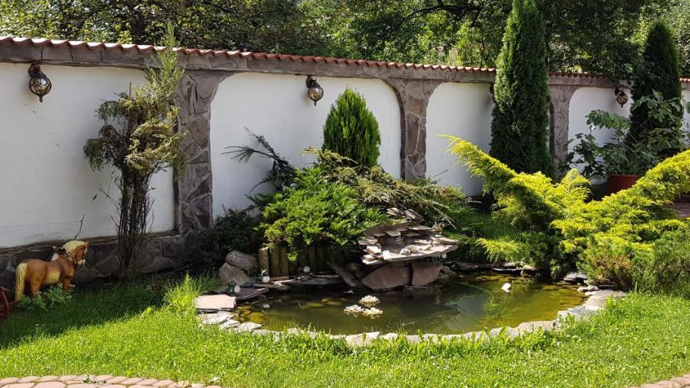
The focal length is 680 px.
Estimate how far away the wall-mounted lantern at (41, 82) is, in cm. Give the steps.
Edge pixels: (29, 65), (48, 94)
Physical size ≈ 32.4 cm
Size in the image = √((48 − 29)² + (94 − 65)²) = 35 px
Distance = focal length × physical size / size in the image = 680 × 32.4 / 35 = 629.5 cm
